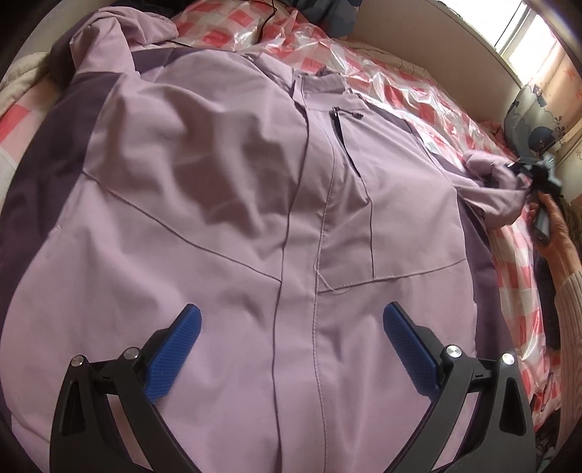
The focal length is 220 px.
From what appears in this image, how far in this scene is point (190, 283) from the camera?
126mm

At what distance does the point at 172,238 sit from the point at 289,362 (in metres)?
0.11

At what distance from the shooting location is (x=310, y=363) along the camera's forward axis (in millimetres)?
126

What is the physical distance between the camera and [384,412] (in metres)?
0.12

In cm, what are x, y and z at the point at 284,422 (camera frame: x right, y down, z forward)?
(-0.4, 10.2, 10.1)

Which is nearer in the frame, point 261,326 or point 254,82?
point 261,326

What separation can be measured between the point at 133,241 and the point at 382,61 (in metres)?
0.81

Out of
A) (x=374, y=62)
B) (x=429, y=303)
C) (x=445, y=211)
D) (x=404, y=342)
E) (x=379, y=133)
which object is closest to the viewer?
(x=404, y=342)

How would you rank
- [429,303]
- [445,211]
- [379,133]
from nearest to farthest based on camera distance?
[429,303] → [445,211] → [379,133]

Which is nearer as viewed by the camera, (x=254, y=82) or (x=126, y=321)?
(x=126, y=321)

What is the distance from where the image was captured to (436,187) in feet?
0.73

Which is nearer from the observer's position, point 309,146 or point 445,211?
point 309,146

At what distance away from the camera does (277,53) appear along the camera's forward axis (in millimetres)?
331

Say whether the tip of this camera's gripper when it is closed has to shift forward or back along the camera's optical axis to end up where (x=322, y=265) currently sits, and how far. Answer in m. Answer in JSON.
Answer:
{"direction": "forward", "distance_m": 0.029}

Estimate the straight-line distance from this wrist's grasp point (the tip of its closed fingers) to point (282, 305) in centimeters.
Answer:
1.1

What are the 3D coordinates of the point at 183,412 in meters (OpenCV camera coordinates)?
(-0.054, 0.084, 0.080)

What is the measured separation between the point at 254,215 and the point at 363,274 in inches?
3.47

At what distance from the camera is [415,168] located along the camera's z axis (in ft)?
0.77

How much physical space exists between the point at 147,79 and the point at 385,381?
37.2 cm

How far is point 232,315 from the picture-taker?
0.13 m

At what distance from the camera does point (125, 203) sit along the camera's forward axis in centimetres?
12.3

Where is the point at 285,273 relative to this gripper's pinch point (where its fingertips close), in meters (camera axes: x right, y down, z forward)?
(-0.004, -0.016, 0.019)

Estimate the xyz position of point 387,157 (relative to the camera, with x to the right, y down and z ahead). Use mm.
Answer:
(114, -103, 235)

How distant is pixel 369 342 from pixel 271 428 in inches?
3.38

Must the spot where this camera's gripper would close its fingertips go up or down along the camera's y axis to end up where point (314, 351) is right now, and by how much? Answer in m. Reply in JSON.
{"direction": "down", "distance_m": 0.032}

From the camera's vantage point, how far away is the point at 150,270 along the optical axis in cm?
11.6

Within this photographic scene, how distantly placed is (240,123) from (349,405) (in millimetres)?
212
